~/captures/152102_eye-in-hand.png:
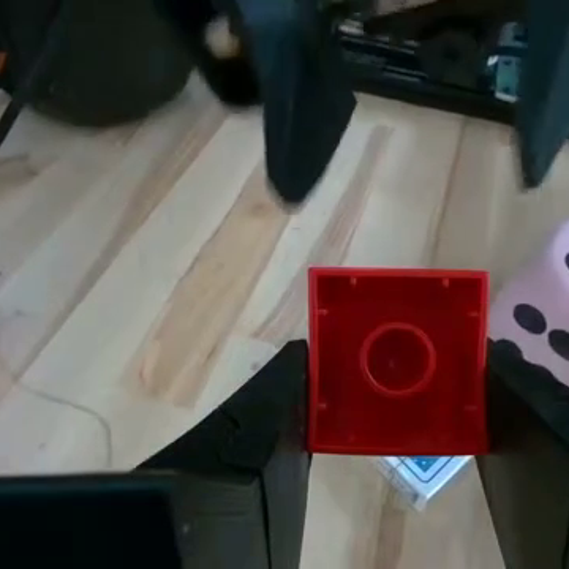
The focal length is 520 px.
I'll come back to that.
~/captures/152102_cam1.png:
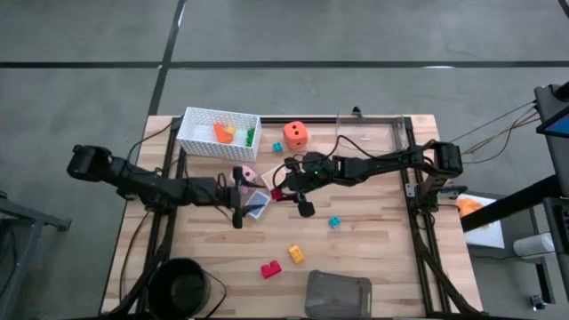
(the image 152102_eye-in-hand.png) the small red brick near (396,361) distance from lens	3.7 inches.
